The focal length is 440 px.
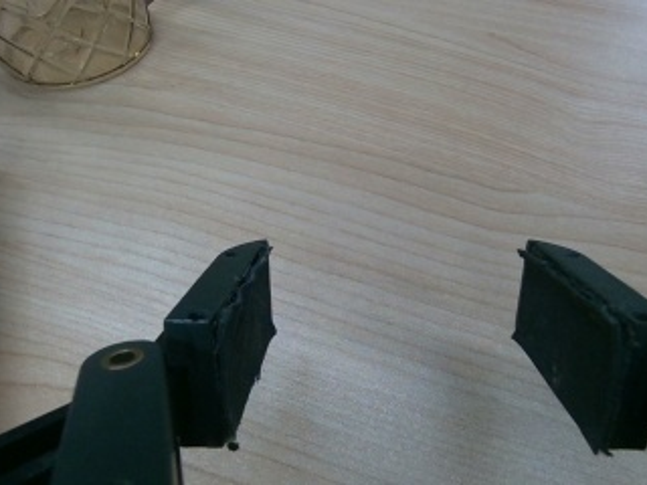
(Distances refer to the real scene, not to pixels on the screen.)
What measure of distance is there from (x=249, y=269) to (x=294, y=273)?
0.200 feet

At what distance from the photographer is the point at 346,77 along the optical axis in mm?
199

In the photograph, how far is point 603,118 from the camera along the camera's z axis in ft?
0.58

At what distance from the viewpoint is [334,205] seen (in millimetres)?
160

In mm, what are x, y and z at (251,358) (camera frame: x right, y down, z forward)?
(-14, 22, 86)

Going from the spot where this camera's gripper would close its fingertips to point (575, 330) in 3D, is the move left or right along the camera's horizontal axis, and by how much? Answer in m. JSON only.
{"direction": "right", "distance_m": 0.028}

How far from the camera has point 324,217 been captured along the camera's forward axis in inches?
6.22

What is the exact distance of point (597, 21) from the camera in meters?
0.21

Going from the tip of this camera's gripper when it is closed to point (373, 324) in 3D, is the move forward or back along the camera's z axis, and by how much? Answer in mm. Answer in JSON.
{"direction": "forward", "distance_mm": 24}

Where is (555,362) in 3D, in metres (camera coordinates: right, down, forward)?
(0.045, 0.024, 0.083)

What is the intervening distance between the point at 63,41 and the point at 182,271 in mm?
119

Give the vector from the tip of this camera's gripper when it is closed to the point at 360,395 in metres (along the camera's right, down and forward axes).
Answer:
(-0.007, 0.037, 0.013)

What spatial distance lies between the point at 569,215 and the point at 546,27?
119 mm

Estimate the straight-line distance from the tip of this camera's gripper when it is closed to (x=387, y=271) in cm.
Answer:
3.3

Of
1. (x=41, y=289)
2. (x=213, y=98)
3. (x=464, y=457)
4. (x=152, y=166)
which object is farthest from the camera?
(x=213, y=98)

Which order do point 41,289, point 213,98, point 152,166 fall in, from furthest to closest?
point 213,98
point 152,166
point 41,289

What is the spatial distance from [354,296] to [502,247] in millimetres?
54

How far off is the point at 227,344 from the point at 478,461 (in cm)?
8.1

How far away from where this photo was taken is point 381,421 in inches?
4.72

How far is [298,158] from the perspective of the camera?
0.17 meters

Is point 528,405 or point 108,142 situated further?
point 108,142

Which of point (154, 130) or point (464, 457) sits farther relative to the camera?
point (154, 130)

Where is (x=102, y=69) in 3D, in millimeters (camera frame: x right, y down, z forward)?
(-98, -77, 202)

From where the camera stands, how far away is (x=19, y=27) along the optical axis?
0.601 feet

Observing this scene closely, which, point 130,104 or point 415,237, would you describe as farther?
point 130,104

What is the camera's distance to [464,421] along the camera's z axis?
0.12 m
